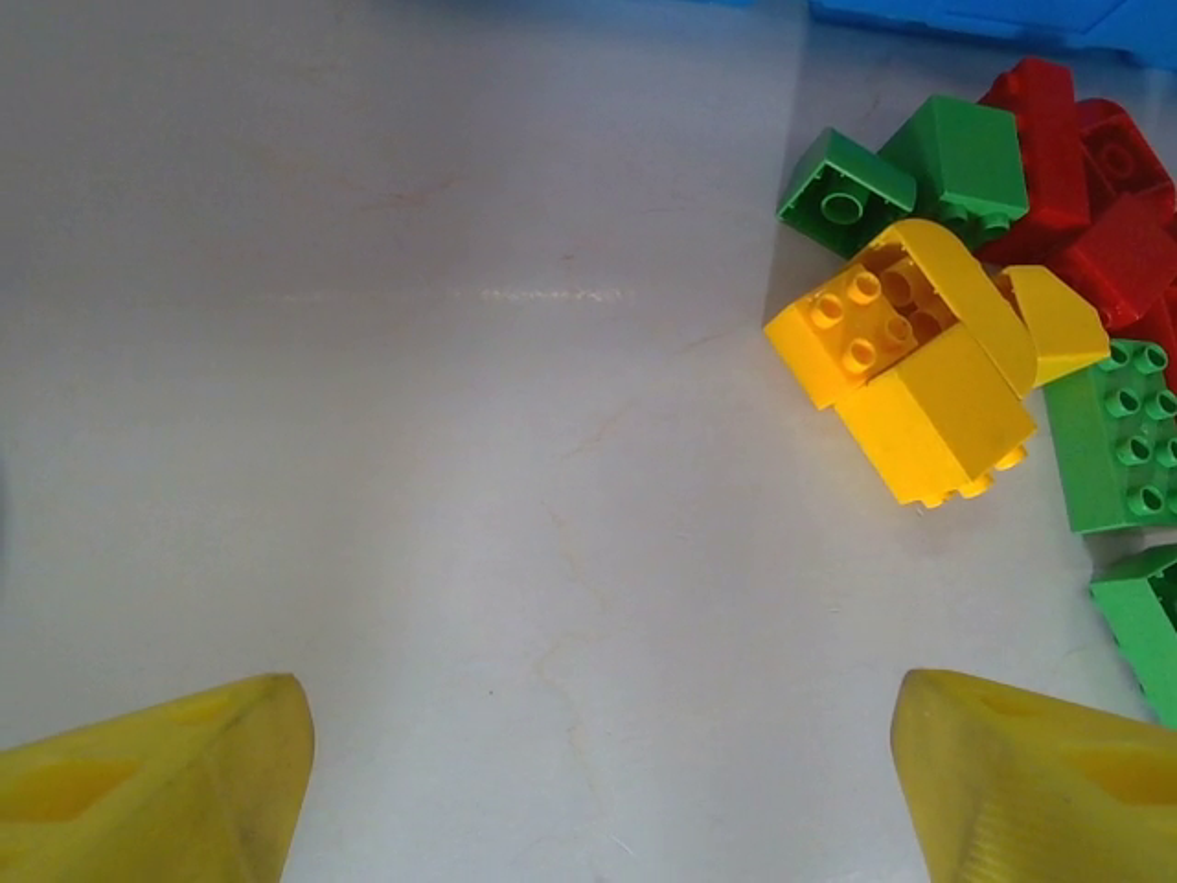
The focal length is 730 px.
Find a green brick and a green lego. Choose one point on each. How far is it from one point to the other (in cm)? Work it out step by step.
Green brick: pixel (1113, 409), depth ≈ 22.8 cm
Green lego: pixel (848, 194), depth ≈ 22.2 cm
Gap in the image plane ≈ 10.9 cm
Depth gap = 22.8 - 22.2 = 0.6 cm
Distance = √(gap in the image plane² + depth gap²) = √(10.9² + 0.6²) = 10.9 cm
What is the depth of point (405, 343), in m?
0.200
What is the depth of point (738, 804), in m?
0.188
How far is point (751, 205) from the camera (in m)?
0.242
